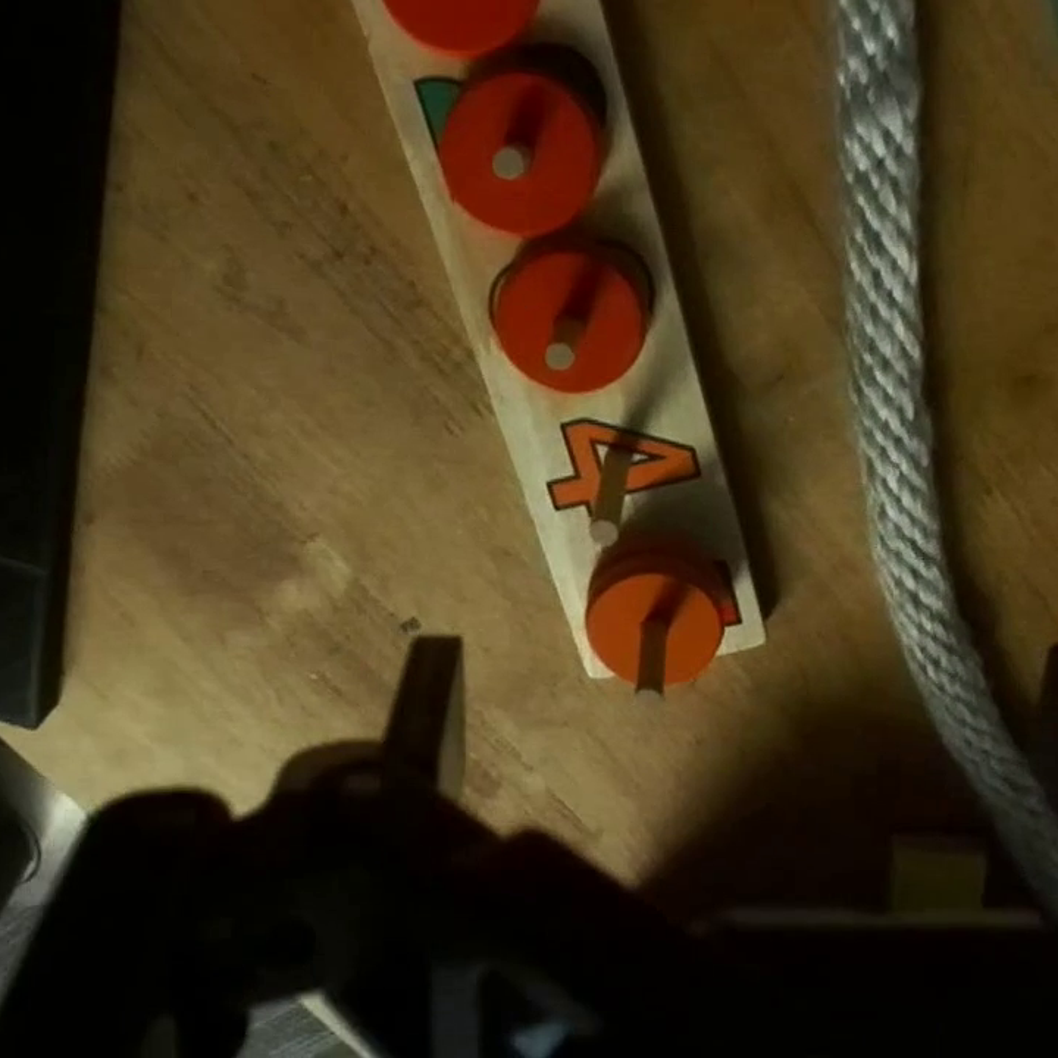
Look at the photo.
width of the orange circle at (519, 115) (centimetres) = 3.6
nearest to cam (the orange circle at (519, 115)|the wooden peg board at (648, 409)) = orange circle
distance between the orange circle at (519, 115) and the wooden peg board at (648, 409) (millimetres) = 77
